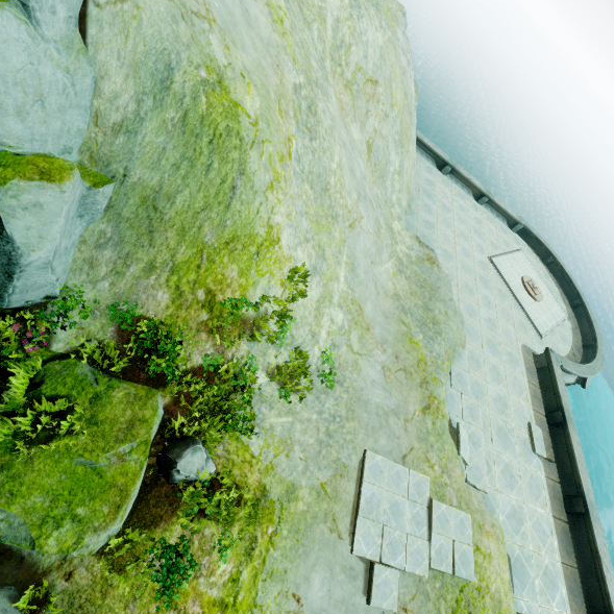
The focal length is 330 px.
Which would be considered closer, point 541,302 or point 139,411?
point 139,411

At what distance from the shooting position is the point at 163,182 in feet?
19.3

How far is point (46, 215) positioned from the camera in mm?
4622

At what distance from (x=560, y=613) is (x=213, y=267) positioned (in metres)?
15.6

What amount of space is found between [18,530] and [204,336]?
13.4ft

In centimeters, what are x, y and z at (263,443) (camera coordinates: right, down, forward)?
(-99, 312, 762)

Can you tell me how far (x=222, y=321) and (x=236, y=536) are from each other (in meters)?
4.15

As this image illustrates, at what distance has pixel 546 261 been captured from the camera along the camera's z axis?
2514 centimetres

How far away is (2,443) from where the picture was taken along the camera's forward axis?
494cm

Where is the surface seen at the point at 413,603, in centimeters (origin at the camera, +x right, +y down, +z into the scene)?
(259, 719, 796)

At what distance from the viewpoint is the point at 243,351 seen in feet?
26.5

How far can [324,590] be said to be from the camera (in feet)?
23.6

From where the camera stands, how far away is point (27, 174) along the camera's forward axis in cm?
427

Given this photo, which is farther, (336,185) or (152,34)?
(336,185)

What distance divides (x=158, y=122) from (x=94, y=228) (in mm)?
2225

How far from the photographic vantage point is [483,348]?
15.7 m

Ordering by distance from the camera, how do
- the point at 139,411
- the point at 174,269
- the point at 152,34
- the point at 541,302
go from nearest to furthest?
1. the point at 152,34
2. the point at 139,411
3. the point at 174,269
4. the point at 541,302

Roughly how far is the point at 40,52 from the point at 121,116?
1.20 meters

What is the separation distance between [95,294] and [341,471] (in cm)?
701

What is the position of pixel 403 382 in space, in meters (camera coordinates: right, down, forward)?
(3.31, 2.56, 11.24)

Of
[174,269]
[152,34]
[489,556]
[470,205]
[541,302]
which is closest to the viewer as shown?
[152,34]

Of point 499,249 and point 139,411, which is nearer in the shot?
point 139,411

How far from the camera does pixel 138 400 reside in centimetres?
601
